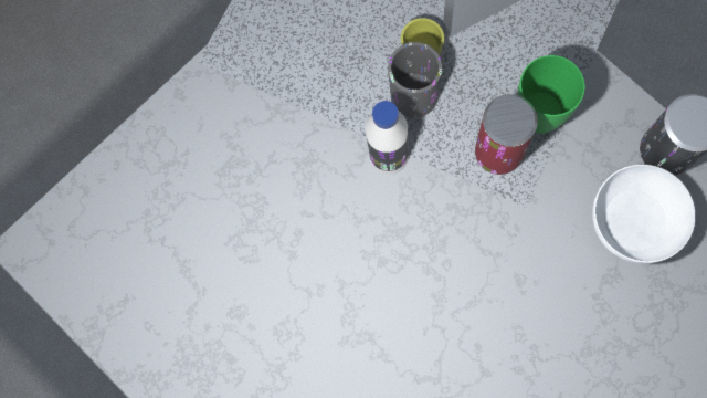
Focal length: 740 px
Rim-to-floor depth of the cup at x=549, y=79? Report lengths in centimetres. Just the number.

8.6

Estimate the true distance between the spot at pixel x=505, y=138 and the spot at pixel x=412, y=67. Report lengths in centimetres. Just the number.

20.2

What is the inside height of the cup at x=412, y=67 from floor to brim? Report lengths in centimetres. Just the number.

8.2

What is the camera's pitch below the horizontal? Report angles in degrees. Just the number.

74

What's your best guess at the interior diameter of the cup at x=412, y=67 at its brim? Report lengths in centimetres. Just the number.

6.0

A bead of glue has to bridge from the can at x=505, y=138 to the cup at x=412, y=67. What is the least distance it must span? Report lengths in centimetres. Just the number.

7.4

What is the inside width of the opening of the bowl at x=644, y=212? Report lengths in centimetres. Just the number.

12.6

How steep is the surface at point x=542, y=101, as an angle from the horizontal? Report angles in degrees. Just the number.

0

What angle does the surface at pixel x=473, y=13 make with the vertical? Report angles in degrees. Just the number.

0

